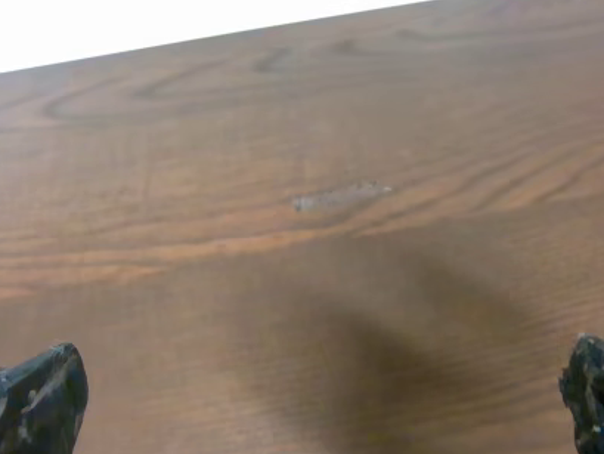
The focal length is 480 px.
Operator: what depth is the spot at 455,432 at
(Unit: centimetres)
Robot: 27 centimetres
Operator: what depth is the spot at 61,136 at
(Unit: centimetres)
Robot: 49 centimetres
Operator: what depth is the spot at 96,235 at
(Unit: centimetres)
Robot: 40 centimetres
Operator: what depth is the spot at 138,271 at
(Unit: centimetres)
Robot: 37 centimetres
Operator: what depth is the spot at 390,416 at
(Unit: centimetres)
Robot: 28 centimetres
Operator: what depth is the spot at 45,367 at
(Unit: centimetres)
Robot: 8 centimetres
